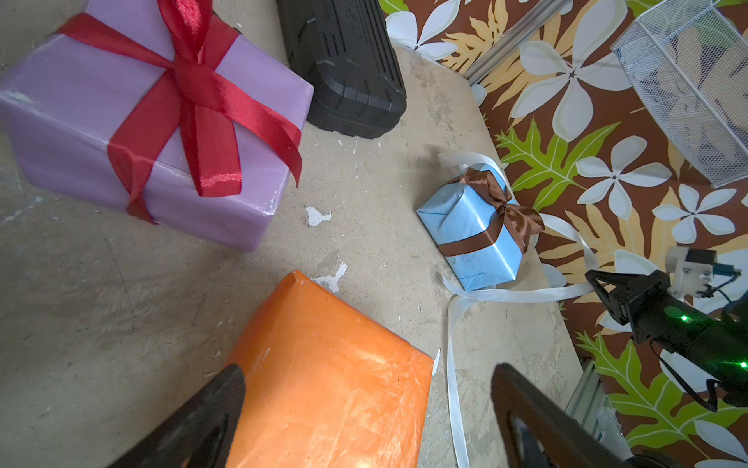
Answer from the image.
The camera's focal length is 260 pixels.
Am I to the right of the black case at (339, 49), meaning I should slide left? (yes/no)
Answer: yes
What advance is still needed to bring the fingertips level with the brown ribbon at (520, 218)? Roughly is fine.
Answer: 28cm
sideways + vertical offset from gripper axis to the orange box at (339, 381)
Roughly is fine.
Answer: left: 2cm; down: 6cm
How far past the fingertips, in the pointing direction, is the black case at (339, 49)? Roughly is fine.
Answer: 28cm
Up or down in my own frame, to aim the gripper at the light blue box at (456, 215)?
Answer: down
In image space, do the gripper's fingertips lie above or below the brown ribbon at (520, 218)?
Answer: below
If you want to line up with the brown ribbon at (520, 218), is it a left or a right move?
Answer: right
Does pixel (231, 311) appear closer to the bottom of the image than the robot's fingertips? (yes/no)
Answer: no
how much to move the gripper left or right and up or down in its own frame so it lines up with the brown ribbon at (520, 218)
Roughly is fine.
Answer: right: 21cm; down: 6cm
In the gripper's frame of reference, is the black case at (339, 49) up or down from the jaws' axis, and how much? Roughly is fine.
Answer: up: 13cm
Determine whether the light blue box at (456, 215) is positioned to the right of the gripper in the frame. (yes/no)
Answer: yes
